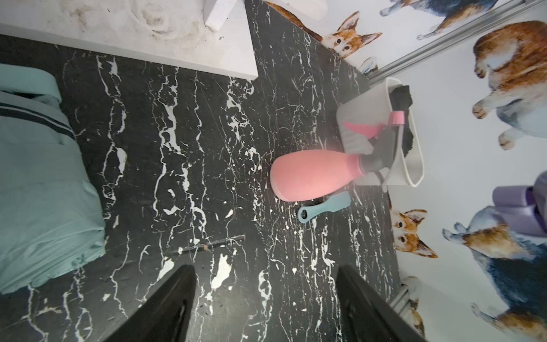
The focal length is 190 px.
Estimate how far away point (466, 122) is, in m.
0.569
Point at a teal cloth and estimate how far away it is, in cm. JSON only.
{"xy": [44, 193], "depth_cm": 13.9}
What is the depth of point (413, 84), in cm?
67.2
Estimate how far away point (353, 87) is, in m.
0.623
